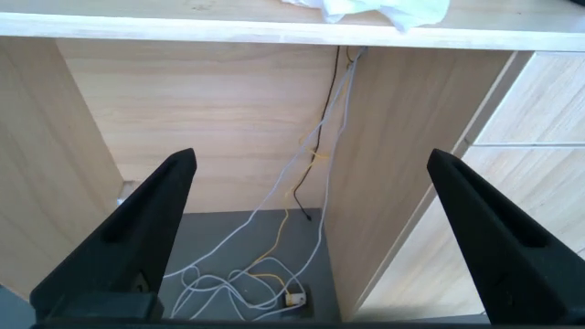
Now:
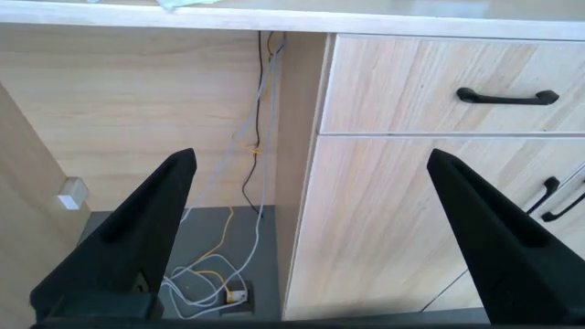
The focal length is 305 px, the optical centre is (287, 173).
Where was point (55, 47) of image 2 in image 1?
[139, 53]
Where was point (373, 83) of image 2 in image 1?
[543, 97]
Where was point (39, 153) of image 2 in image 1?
[104, 157]
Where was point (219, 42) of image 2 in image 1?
[301, 48]
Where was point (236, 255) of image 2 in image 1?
[290, 258]
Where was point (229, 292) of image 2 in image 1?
[289, 295]
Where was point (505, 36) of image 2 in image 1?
out of view
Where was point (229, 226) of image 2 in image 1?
[280, 229]
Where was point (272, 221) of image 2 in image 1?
[322, 224]
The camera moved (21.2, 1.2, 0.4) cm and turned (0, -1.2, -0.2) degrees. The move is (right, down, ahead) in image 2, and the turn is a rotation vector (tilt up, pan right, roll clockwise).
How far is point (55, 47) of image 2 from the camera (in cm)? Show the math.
Same point in image 1: (139, 53)
Lens distortion: small
With the camera's turn undone = (139, 53) rotated by (0, 1.2, 0.2) degrees = (147, 54)
Disparity in x = 147 - 55 = 92 px
Pixels from centre = 147 - 287 = -140 px
Depth = (focal length * move right - pixels from centre * move ahead) / disparity = (305 * 21.2 - (-140) * 0.4) / 92 = (6466 - (-56)) / 92 = 6522 / 92 = 70.9 cm
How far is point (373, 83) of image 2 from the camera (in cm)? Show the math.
Same point in image 1: (543, 97)
Lens distortion: small
With the camera's turn undone = (543, 97) rotated by (0, 1.2, 0.2) degrees = (554, 97)
Disparity in x = 554 - 373 = 181 px
Pixels from centre = 554 - 287 = 267 px
Depth = (focal length * move right - pixels from centre * move ahead) / disparity = (305 * 21.2 - 267 * 0.4) / 181 = (6466 - 106.8) / 181 = 6359.2 / 181 = 35.1 cm
